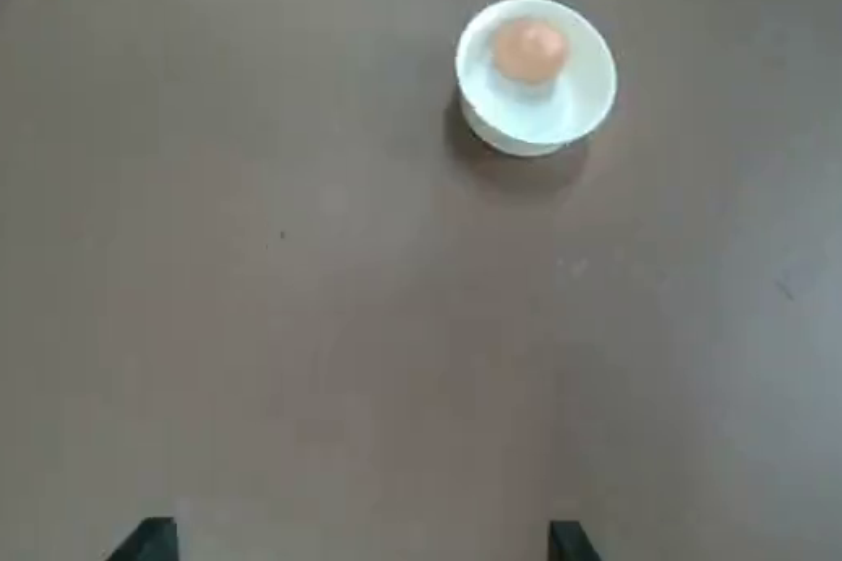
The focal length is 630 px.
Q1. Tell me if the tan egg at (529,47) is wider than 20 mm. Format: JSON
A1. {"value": true}

